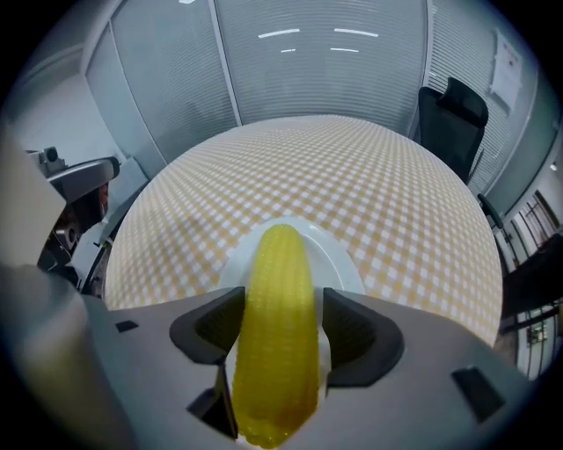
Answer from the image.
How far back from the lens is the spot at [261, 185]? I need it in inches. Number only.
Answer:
9.4
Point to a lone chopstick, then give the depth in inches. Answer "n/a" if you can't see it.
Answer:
n/a
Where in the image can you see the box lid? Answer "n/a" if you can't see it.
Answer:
n/a
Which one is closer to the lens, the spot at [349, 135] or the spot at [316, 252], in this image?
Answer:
spot at [316, 252]
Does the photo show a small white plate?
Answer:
yes
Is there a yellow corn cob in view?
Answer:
yes
